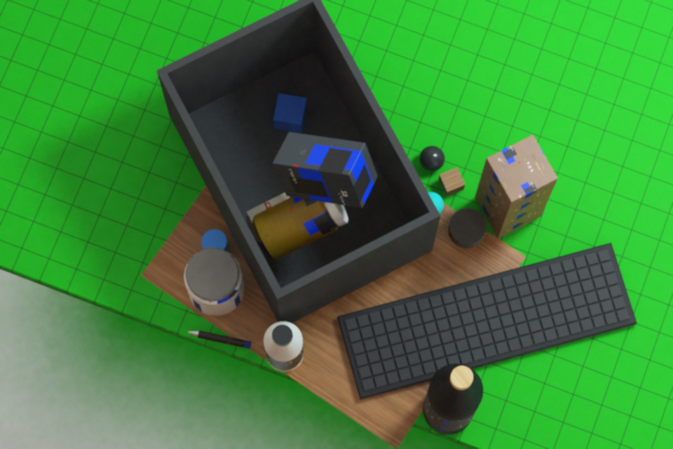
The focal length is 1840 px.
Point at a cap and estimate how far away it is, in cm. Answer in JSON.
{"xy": [467, 228], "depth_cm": 279.9}
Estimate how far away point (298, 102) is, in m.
2.83
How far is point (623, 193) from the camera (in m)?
2.84
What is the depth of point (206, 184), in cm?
282.0
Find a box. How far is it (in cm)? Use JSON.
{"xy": [325, 169], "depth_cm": 257.3}
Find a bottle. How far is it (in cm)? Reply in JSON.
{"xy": [452, 398], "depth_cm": 253.7}
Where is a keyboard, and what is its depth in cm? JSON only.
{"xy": [486, 320], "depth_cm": 278.1}
